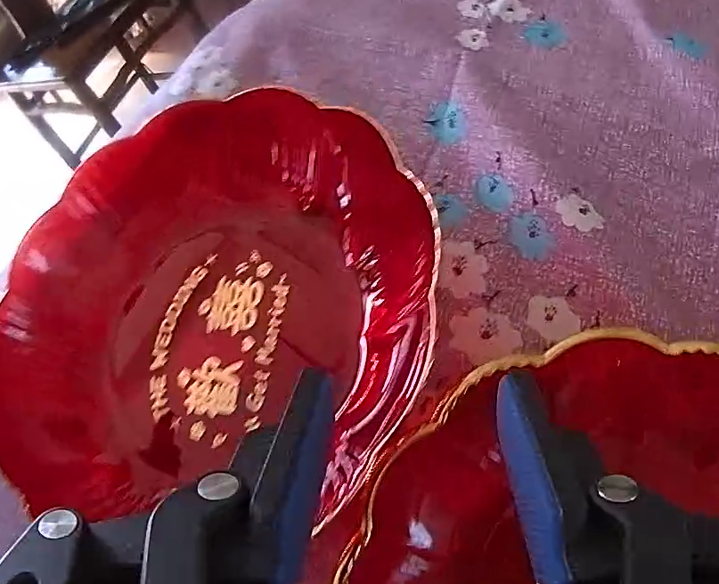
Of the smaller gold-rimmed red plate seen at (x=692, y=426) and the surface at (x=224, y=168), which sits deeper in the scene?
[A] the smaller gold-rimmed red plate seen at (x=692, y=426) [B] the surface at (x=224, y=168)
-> B
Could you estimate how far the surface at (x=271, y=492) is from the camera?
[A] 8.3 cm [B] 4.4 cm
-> A
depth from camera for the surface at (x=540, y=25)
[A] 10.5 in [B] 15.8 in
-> A
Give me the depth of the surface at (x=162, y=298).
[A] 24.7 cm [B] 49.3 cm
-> A
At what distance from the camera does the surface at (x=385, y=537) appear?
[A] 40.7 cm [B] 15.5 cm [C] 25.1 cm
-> B
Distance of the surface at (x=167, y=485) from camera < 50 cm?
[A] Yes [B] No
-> A
